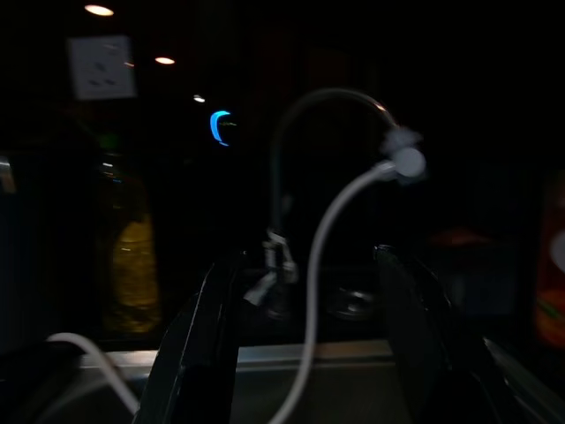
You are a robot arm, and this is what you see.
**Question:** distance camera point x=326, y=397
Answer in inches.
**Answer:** 16.9

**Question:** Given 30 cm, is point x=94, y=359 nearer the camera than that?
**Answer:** Nope

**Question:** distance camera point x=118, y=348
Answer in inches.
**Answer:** 17.5

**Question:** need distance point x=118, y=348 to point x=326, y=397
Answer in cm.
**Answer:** 26.4

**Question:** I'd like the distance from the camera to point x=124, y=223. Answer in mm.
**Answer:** 461

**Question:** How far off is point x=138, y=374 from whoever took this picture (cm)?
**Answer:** 42.1

